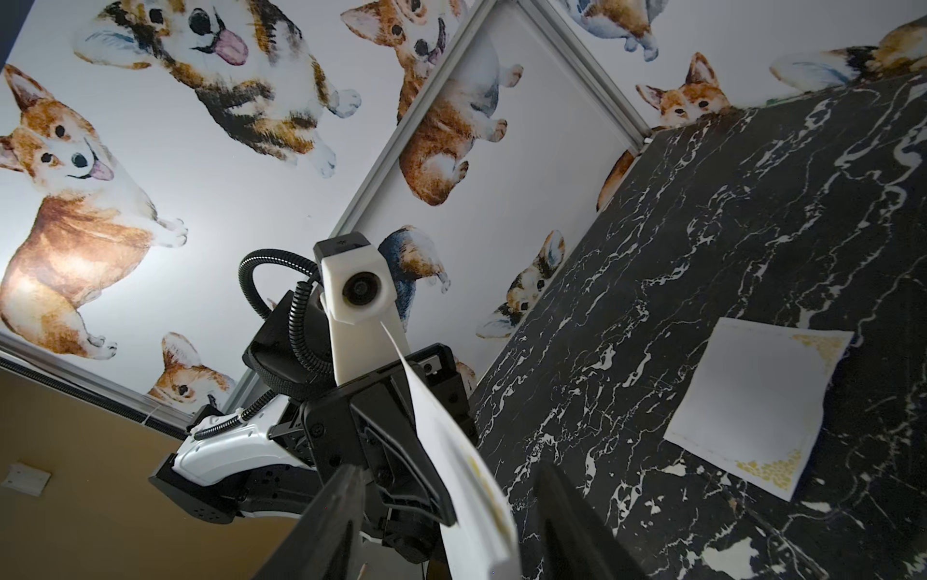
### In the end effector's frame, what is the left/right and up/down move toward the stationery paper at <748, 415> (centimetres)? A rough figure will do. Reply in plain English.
The alignment correction needed for the stationery paper at <748, 415> in the tool frame is 27 cm to the right and 14 cm down.

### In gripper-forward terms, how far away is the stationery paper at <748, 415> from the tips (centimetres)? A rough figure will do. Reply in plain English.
In the gripper's forward direction, the gap from the tips to the stationery paper at <748, 415> measures 16 cm.

